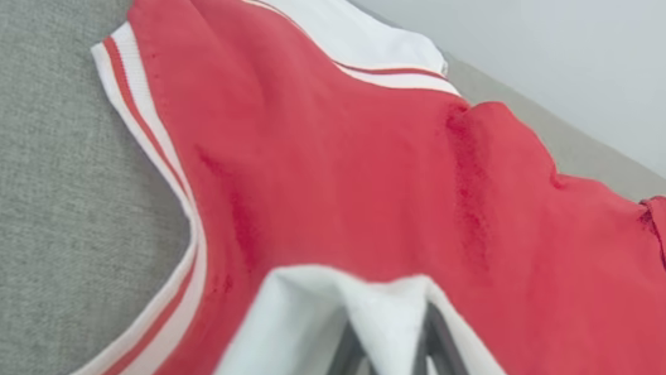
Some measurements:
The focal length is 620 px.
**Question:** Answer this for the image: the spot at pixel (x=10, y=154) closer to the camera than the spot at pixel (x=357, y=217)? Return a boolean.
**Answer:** True

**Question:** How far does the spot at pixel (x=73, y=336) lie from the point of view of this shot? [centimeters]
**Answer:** 15.1 cm

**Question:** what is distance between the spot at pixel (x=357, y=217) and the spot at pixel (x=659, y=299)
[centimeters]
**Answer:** 23.0 cm

